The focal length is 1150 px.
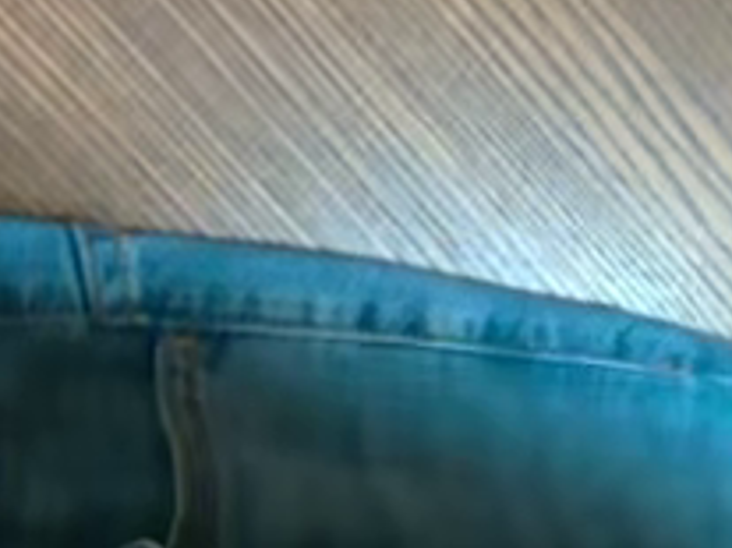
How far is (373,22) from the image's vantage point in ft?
1.038

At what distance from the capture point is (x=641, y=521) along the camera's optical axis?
1.110 ft

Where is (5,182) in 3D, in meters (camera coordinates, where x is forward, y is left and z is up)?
(0.303, 0.086, 0.022)

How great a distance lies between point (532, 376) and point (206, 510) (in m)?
0.096

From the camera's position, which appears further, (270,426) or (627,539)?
(627,539)

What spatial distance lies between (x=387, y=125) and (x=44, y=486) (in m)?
0.126

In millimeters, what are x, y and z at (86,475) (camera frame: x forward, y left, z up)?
(304, 68, -51)

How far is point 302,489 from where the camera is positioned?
316mm

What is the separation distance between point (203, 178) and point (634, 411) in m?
0.139

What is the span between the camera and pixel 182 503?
308 millimetres

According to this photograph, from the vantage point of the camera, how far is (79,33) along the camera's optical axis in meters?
0.303

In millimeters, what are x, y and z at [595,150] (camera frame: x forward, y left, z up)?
(331, -67, 36)

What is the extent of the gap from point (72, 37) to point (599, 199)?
5.76 inches

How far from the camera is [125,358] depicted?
309 millimetres

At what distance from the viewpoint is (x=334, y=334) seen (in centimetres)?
31.8

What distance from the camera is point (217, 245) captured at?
0.311 metres

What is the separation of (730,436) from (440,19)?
153 mm

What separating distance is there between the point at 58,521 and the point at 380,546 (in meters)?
0.082

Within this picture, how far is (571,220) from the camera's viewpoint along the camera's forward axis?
331 millimetres
